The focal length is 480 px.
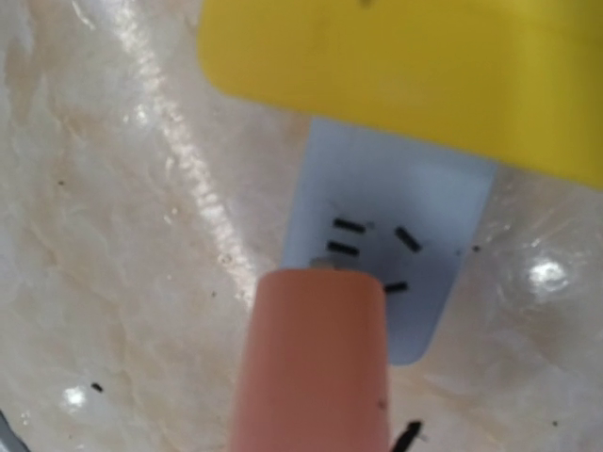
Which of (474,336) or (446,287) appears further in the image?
(474,336)

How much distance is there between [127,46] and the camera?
0.446ft

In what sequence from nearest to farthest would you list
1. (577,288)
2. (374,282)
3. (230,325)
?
1. (374,282)
2. (577,288)
3. (230,325)

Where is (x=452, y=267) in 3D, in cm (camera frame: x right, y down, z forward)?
(3.8, 1.0, 11.4)

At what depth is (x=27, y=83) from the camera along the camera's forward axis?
146 mm

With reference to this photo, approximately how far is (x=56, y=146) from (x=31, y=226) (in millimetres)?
35

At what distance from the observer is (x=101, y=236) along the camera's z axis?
16.1 cm

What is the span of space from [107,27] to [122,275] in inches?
3.30

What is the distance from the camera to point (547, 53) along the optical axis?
4.2cm

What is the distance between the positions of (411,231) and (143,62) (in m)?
0.09

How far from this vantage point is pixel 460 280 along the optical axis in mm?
143

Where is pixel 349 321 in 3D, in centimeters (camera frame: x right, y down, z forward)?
(0.9, 1.7, 8.5)

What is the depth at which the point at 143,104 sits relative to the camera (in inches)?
5.58

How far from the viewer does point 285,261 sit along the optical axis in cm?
12.2

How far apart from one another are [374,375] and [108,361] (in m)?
0.14

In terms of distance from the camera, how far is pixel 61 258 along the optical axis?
16.8 cm

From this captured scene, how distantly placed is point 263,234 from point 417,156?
6.0cm

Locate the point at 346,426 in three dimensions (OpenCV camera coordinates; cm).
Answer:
(0.8, 3.2, 7.2)

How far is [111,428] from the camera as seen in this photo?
0.20 metres

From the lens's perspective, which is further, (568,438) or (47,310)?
(47,310)

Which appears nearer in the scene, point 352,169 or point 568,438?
point 352,169

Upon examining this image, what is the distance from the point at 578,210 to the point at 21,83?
182 mm

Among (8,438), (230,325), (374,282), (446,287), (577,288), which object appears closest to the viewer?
(374,282)
